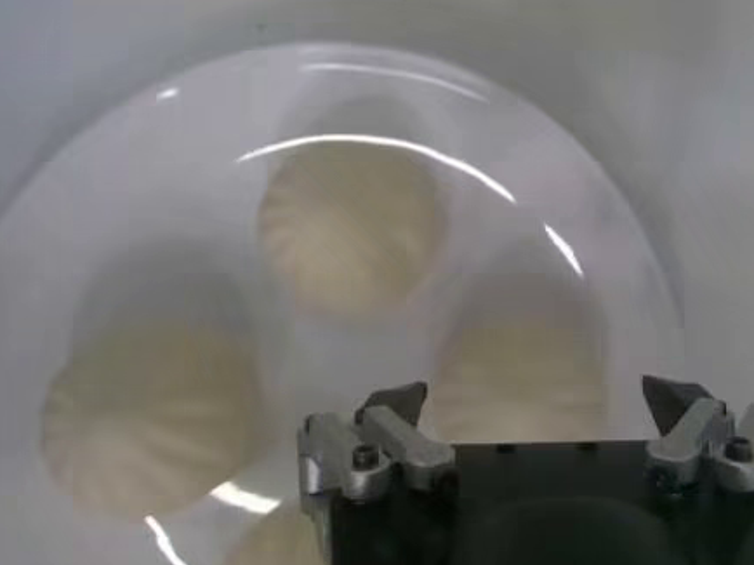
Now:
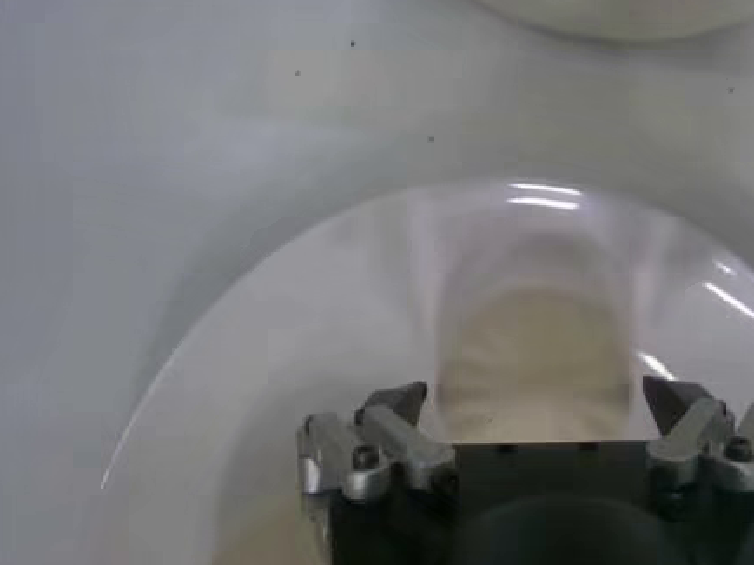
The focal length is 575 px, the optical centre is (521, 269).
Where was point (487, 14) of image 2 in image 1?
out of view
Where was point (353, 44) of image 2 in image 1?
out of view
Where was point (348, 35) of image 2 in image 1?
out of view
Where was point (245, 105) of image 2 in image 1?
out of view
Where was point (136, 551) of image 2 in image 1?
out of view
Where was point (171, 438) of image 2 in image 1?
[21, 284]
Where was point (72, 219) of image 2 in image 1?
out of view
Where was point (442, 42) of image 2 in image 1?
out of view
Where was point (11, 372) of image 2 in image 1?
out of view
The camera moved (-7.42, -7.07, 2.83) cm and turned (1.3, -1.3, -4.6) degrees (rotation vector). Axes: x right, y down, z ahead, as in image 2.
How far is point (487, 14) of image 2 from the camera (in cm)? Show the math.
In image 1: out of view, so can't triangulate
Depth by eye: about 28.8 cm
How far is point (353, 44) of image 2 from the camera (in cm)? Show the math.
In image 1: out of view, so can't triangulate
Depth by eye: about 27.8 cm
